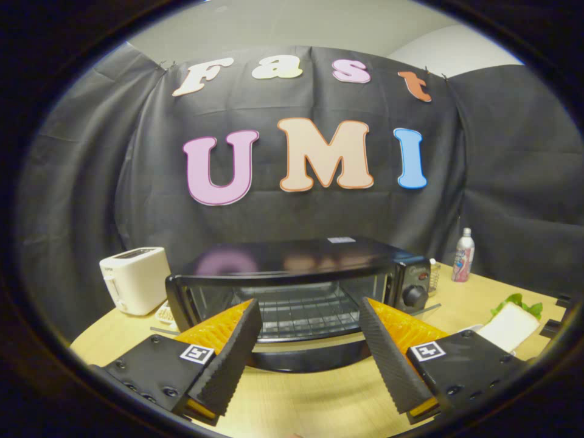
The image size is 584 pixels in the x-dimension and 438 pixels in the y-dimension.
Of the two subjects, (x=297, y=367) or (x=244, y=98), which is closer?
(x=297, y=367)

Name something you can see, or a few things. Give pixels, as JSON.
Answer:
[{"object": "wooden table", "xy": [322, 402]}]

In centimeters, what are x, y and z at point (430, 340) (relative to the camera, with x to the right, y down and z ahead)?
(6.8, 7.1, 6.4)

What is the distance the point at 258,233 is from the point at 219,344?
0.651 m

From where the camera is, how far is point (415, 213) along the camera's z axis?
773mm

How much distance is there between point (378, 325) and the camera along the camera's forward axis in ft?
0.302

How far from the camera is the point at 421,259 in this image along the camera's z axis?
0.223 m

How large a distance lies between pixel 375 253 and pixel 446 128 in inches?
41.60

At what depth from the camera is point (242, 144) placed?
688 millimetres

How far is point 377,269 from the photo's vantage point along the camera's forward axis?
215mm

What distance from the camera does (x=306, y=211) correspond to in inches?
28.81

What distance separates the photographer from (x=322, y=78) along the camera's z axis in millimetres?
688

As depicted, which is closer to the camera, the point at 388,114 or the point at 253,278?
the point at 253,278

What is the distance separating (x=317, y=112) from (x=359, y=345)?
2.837ft

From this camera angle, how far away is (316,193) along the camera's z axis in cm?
72.9

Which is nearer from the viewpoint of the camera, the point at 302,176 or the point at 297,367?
the point at 297,367

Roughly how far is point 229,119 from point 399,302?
0.843 metres

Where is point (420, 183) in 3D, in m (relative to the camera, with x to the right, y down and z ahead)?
(0.579, -0.196, 0.765)
